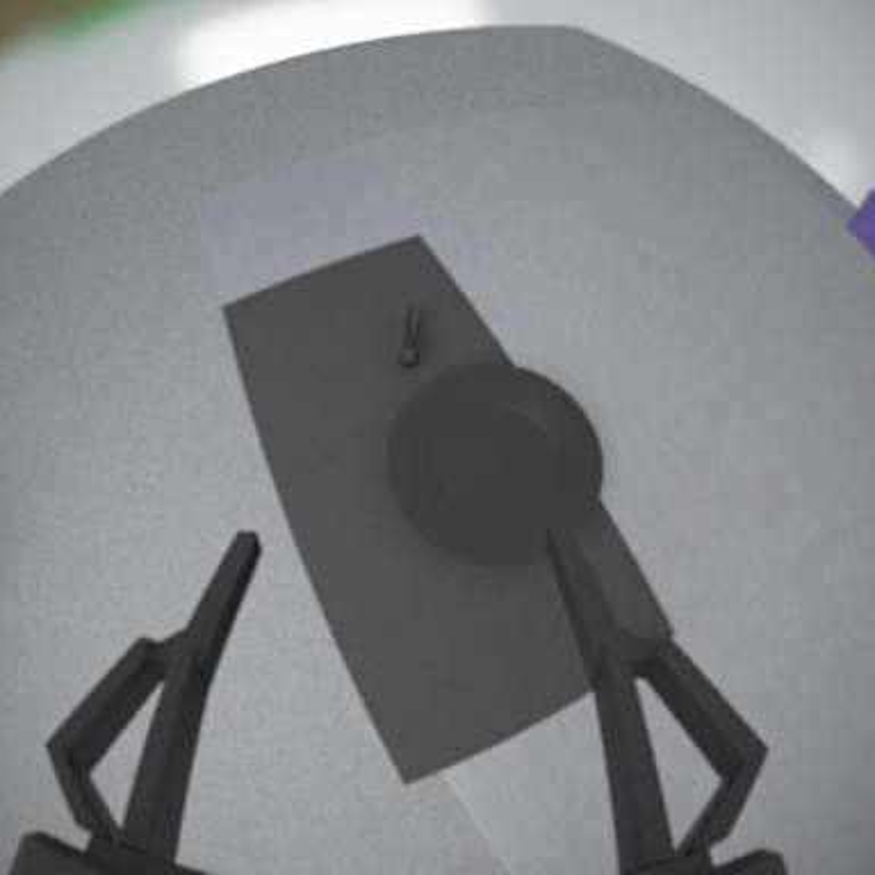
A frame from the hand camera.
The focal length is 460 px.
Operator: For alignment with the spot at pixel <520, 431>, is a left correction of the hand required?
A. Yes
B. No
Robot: B
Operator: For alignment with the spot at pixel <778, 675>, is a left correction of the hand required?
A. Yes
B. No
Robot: B
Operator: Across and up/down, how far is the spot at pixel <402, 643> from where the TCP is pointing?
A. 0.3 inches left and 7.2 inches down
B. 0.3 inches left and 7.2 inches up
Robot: A
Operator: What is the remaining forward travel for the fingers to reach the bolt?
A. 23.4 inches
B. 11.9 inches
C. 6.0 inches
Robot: B
